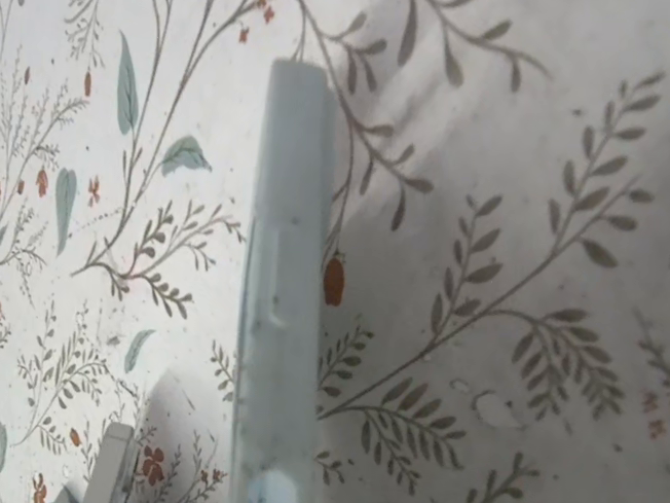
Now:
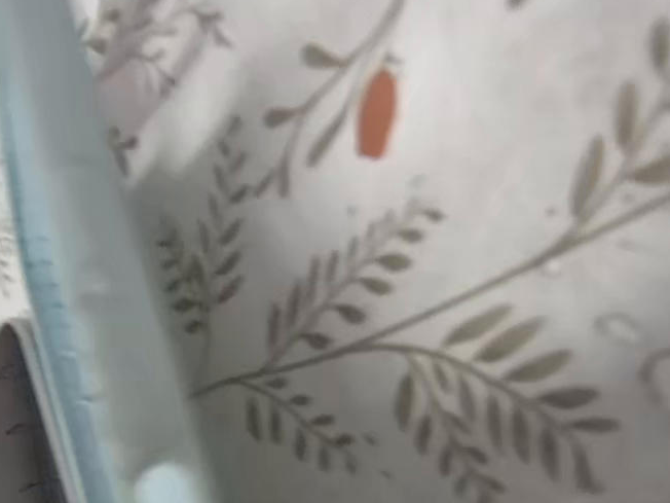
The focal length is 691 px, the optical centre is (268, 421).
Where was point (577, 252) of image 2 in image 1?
[436, 349]
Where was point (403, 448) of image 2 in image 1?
[368, 463]
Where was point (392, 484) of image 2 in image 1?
[364, 485]
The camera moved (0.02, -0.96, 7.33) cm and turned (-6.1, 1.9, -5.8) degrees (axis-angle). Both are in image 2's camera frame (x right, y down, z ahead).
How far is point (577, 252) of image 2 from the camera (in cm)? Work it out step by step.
In image 1: (436, 349)
Lens distortion: small, but non-square pixels can throw off triangulation
Estimated depth ≈ 7.5 cm
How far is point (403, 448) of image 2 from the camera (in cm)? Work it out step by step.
In image 1: (368, 463)
Lens distortion: small
With the camera's turn undone = (368, 463) rotated by (6.1, -1.9, 5.8) degrees = (344, 398)
Disparity in x = 344 - 403 = -59 px
Pixels from centre = 344 - 268 = 76 px
Depth = (focal length * move right - pixels from centre * move ahead) / disparity = (691 * 0.02 - 76 * 7.33) / (-59) = (13.82 - 557.08) / (-59) = -543.26 / (-59) = 9.2 cm
